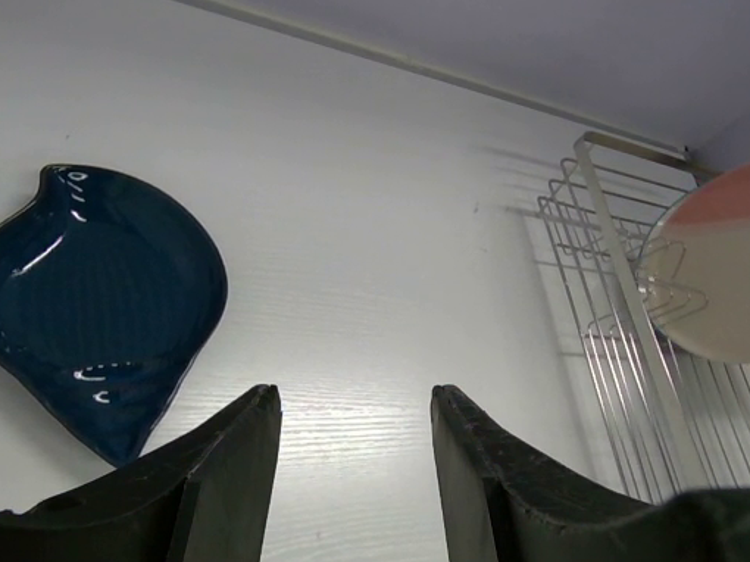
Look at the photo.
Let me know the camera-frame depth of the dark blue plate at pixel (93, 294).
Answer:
~37.2 centimeters
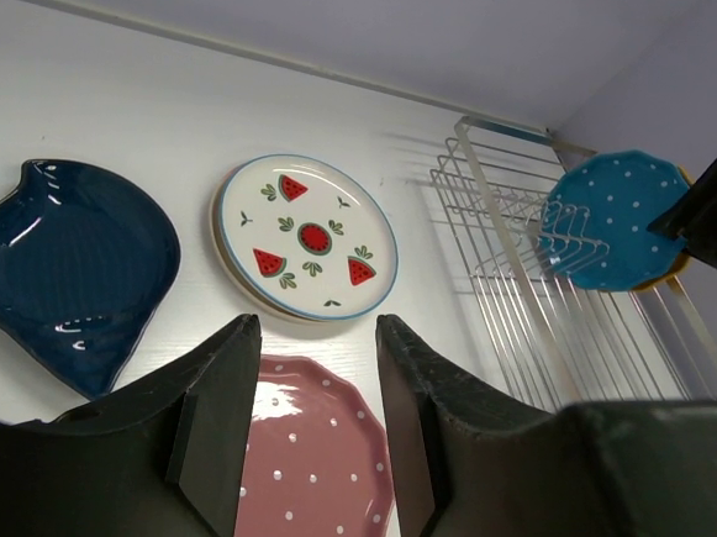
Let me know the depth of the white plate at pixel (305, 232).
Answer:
~51.5 centimeters
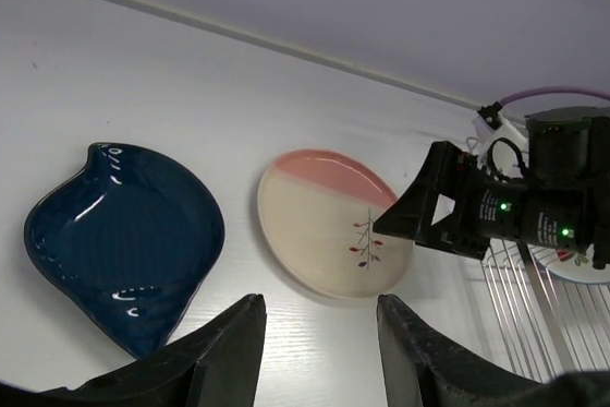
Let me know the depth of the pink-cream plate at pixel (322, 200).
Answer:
~51.0 centimeters
